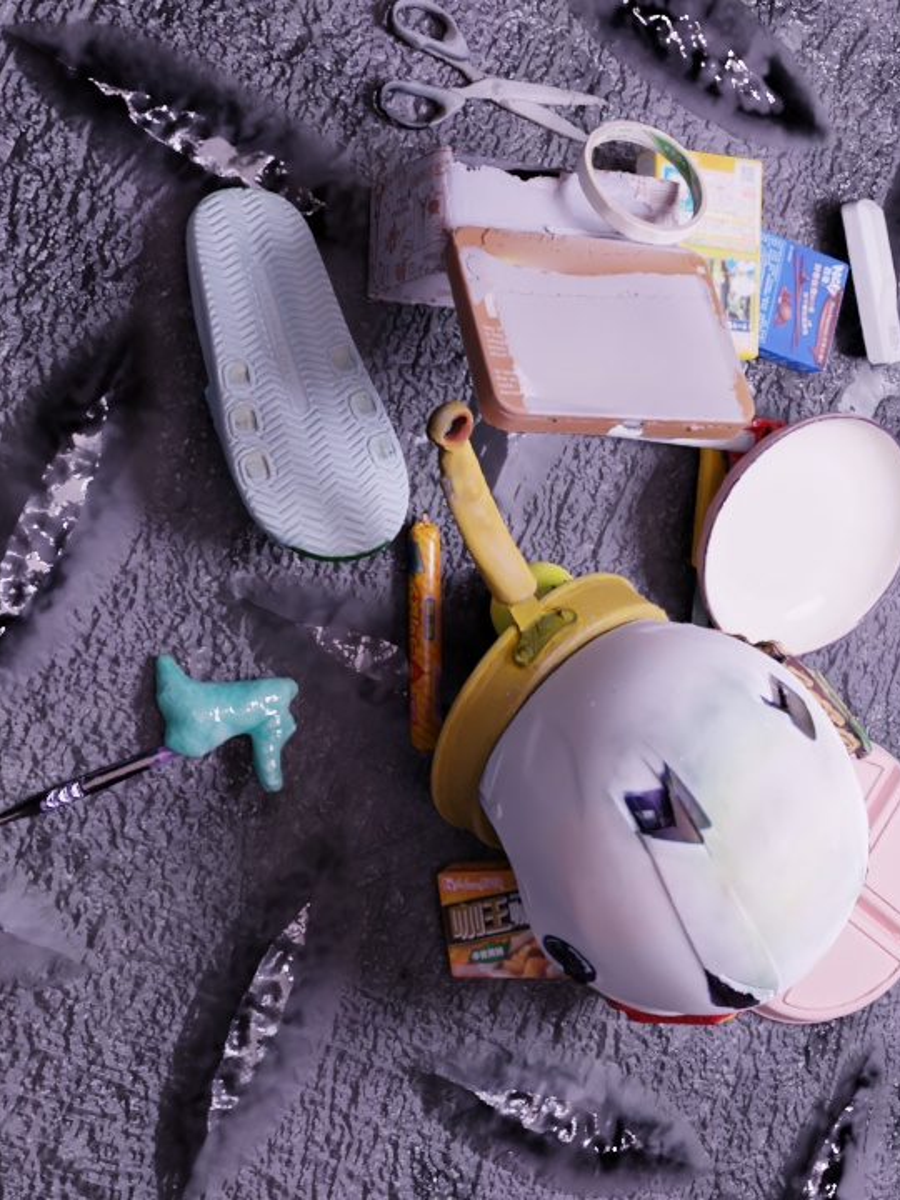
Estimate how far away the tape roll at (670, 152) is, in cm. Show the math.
Edge pixels: (579, 182), (703, 182)
True size ≈ 7.6 cm
Apparent size = 703 - 579 = 124 px
Focal length ≈ 1530 px
Distance = focal length * true size / apparent size = 1530 * 7.6 / 124 = 93.8 cm
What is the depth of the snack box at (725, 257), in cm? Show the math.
Edge pixels: (741, 158), (741, 359)
True size ≈ 14.1 cm
Apparent size = 359 - 158 = 201 px
Distance = focal length * true size / apparent size = 1530 * 14.1 / 201 = 107.3 cm
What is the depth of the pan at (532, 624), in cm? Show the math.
Edge pixels: (462, 402), (464, 830)
True size ≈ 26.5 cm
Apparent size = sqrt((464 - 462)^2 + (830 - 402)^2) = 428 px
Distance = focal length * true size / apparent size = 1530 * 26.5 / 428 = 94.7 cm
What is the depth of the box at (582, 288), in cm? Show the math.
Edge pixels: (371, 293), (718, 293)
True size ≈ 21.5 cm
Apparent size = 718 - 371 = 347 px
Distance = focal length * true size / apparent size = 1530 * 21.5 / 347 = 94.8 cm
